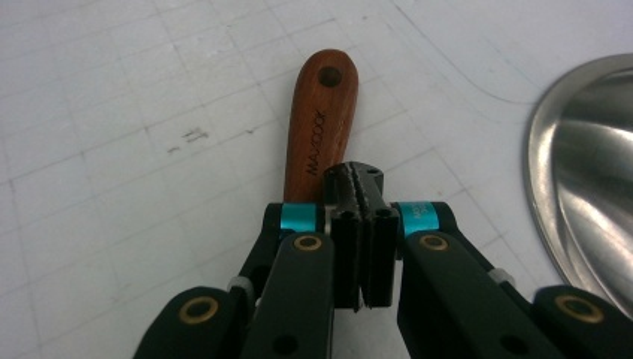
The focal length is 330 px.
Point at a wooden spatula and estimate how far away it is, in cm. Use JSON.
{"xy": [320, 127], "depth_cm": 10.0}
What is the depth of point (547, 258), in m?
0.109
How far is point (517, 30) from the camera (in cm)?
15.3
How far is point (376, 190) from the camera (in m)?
0.082
